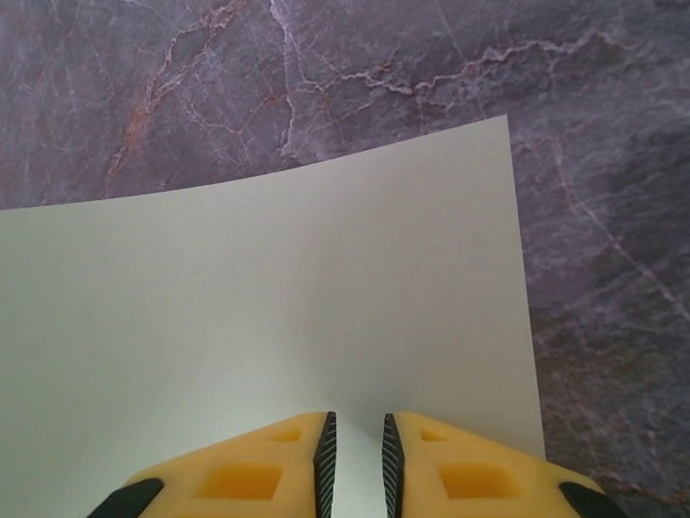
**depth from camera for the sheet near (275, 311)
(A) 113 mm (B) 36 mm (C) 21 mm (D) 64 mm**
A

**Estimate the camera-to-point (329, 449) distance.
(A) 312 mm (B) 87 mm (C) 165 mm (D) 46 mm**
B

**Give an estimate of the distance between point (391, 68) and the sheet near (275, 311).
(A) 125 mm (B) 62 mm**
B

